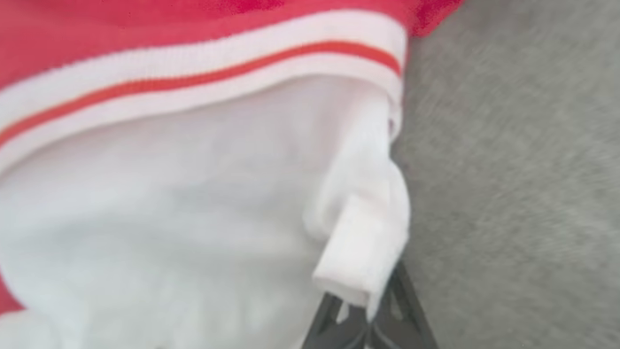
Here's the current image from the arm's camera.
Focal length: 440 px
(1) Would the spot at 468,49 be more than 7 cm from the camera in this shot?
Solution: yes
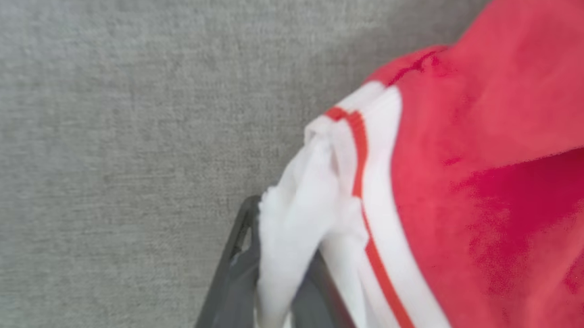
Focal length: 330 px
(2) Would the spot at 63,161 be more than 4.4 cm from the camera in this shot?
Solution: yes
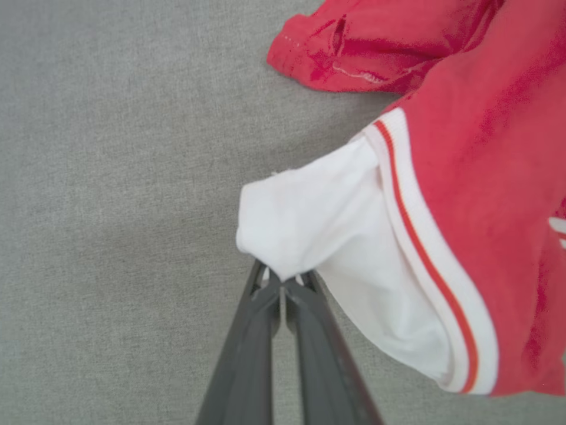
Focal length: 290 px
(3) Would the spot at 108,365 be more than 10 cm from the camera in this shot?
Solution: yes
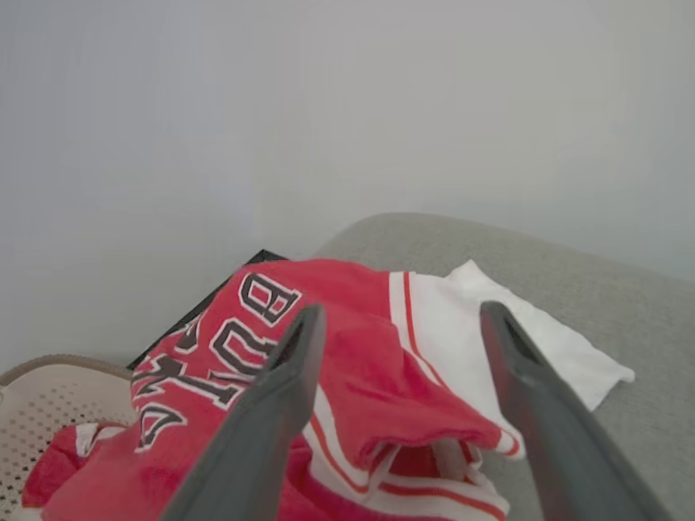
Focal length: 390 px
(4) Would the spot at 609,372 be more than 49 cm from the camera in this shot?
Solution: no
